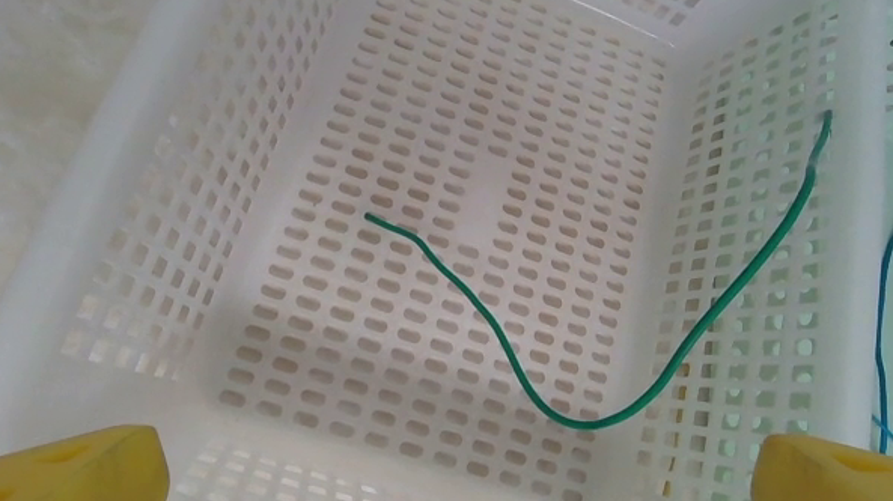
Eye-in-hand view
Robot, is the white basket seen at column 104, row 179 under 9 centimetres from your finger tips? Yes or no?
no
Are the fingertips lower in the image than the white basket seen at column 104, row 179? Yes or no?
yes
